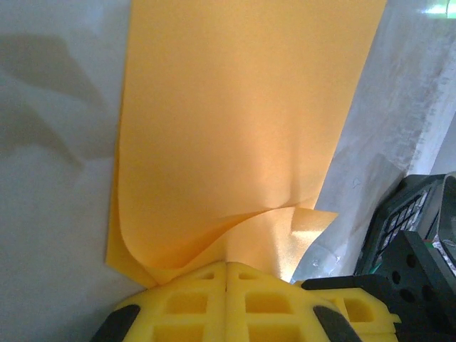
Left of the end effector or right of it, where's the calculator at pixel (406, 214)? right
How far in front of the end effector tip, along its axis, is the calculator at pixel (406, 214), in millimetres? 158 mm
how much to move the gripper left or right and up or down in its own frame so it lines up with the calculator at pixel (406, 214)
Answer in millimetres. right: 177 mm and down: 84 mm
